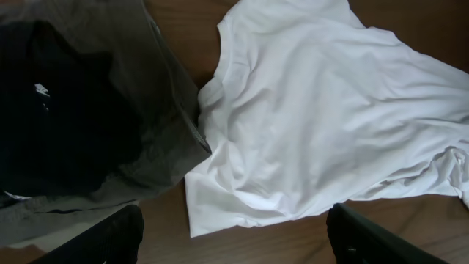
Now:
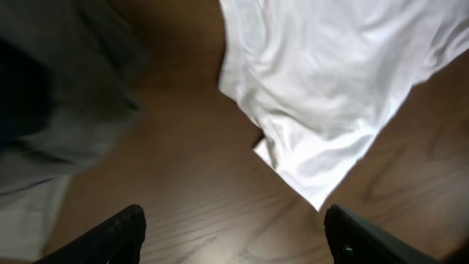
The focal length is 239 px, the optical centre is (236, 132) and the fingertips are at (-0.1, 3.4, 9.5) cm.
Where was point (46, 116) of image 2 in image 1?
[139, 150]
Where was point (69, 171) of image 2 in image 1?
[149, 195]
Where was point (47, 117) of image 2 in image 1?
[140, 151]
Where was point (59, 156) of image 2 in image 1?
[143, 183]
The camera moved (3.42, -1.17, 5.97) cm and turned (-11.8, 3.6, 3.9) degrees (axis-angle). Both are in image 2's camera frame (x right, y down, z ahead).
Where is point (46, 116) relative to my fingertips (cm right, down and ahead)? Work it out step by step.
Match in image 1: (139, 150)
Lens distortion: small
Without the rotation = (139, 150) rotated by (11.8, -3.6, -3.9) degrees = (120, 108)
Disparity in x = 120 - 46 = 74 px
Pixels from centre = 120 - 236 = -116 px
Depth = (focal length * move right - pixels from centre * move ahead) / disparity = (239 * 3.42 - (-116) * 5.97) / 74 = (817.38 - (-692.52)) / 74 = 1509.9 / 74 = 20.4 cm
Right of the camera ≈ -16.5 cm
Down from the camera ≈ -1.4 cm
From the fingertips = (right, down, depth) - fingertips = (-16.5, -1.4, 20.4) - (-0.1, 3.4, 9.5) = (-16.4, -4.8, 10.9) cm
Is that point where the fingertips would close? no
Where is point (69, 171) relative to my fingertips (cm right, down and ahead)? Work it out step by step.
Match in image 1: (149, 195)
Lens distortion: small
Without the rotation = (149, 195) rotated by (11.8, -3.6, -3.9) degrees = (138, 151)
Disparity in x = 138 - 69 = 69 px
Pixels from centre = 138 - 236 = -98 px
Depth = (focal length * move right - pixels from centre * move ahead) / disparity = (239 * 3.42 - (-98) * 5.97) / 69 = (817.38 - (-585.06)) / 69 = 1402.44 / 69 = 20.3 cm
Right of the camera ≈ -14.4 cm
Down from the camera ≈ 3.3 cm
From the fingertips = (right, down, depth) - fingertips = (-14.4, 3.3, 20.3) - (-0.1, 3.4, 9.5) = (-14.3, -0.1, 10.8) cm
Is that point where the fingertips would close? no
